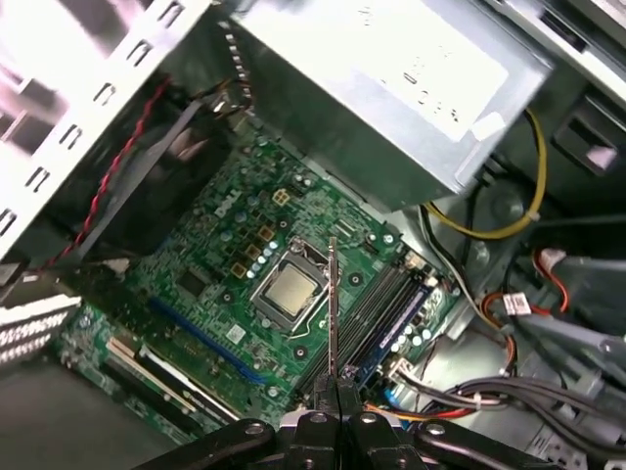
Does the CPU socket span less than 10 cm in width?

yes

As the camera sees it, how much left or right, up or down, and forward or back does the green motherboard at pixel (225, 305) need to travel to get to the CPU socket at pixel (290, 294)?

right by 5.3 cm / up by 1.0 cm / back by 0.3 cm

